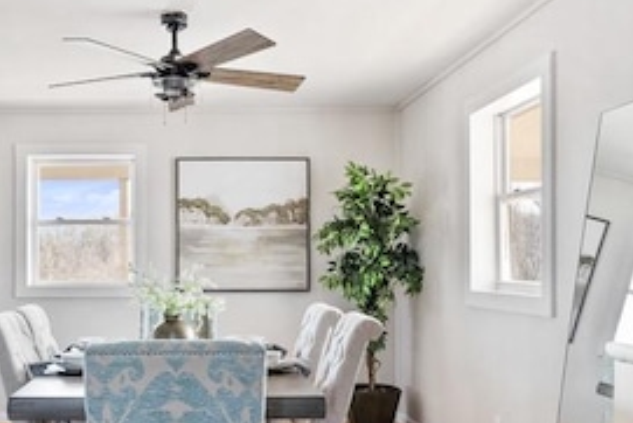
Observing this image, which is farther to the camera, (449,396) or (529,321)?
(449,396)

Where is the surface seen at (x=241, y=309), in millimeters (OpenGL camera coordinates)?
(-578, -747, -6380)

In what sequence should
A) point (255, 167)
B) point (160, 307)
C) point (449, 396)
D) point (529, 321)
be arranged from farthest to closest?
point (255, 167) > point (449, 396) > point (529, 321) > point (160, 307)

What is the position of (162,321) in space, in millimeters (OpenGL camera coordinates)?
(-649, -460, -3475)

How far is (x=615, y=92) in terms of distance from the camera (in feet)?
11.6

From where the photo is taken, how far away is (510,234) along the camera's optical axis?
5038 mm

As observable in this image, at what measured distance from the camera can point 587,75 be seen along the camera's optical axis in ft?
12.4

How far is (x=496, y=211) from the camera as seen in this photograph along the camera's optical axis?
5.16 metres

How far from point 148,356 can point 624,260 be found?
1.81 meters

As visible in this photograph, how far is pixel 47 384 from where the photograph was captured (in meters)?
2.86

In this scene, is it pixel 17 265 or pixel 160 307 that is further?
pixel 17 265

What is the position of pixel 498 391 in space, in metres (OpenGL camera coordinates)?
(0.94, -0.96, -4.62)

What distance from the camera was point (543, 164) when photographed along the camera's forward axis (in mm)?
4125

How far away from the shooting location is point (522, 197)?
4.86 m

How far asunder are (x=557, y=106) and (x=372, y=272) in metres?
2.20

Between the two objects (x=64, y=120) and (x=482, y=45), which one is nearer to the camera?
(x=482, y=45)

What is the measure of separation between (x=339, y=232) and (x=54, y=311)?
7.28ft

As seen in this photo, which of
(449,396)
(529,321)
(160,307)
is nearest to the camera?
(160,307)

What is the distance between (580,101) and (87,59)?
8.85 ft

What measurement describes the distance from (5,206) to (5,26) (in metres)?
2.30

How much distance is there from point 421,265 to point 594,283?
2741 mm

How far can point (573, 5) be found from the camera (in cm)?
390

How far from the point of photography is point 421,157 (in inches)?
241
